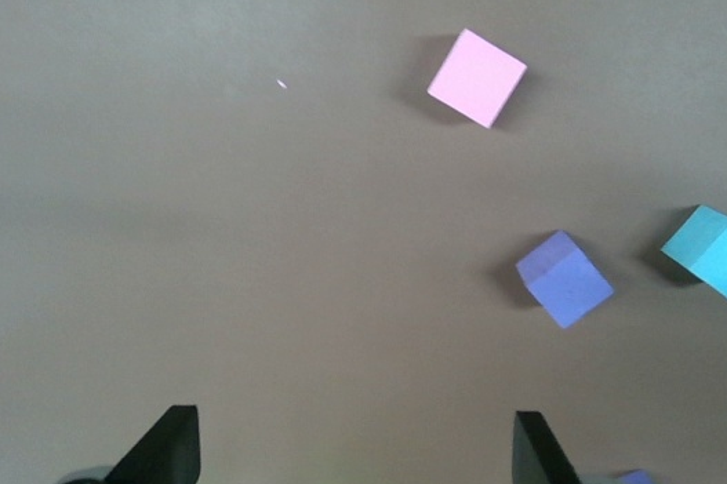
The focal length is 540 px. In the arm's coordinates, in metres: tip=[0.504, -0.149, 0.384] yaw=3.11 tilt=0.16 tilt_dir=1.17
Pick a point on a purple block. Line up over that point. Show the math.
Purple block: at (559, 276)
Going straight down, the gripper lands at: (403, 204)
Gap right in the image ≈ 0.145 m
Gap up in the image ≈ -0.056 m
Image right, in the arm's axes = (cos(yaw), sin(yaw)) = (cos(3.11), sin(3.11)) = (-1.000, 0.032)
Image up, in the arm's axes = (-sin(yaw), cos(yaw)) = (-0.032, -1.000)
Move = gap right × image right + gap up × image up = 0.145 × (-1.000, 0.032) + (-0.056) × (-0.032, -1.000) = (-0.143, 0.061) m
New position = tip + move = (0.504, -0.149) + (-0.143, 0.061) = (0.361, -0.088) m
Distance to move = √((-0.143)² + 0.061²) = 0.155 m
Lined up before moving (within 0.02 m)? 0.155 ≥ 0.02, so no
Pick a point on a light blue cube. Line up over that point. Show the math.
Light blue cube: at (712, 246)
Going straight down, the gripper lands at: (403, 204)
Gap right in the image ≈ 0.280 m
Gap up in the image ≈ -0.028 m
Image right, in the arm's axes = (cos(yaw), sin(yaw)) = (cos(3.11), sin(3.11)) = (-1.000, 0.032)
Image up, in the arm's axes = (-sin(yaw), cos(yaw)) = (-0.032, -1.000)
Move = gap right × image right + gap up × image up = 0.280 × (-1.000, 0.032) + (-0.028) × (-0.032, -1.000) = (-0.279, 0.037) m
New position = tip + move = (0.504, -0.149) + (-0.279, 0.037) = (0.225, -0.112) m
Distance to move = √((-0.279)² + 0.037²) = 0.281 m
Lined up before moving (within 0.02 m)? 0.281 ≥ 0.02, so no
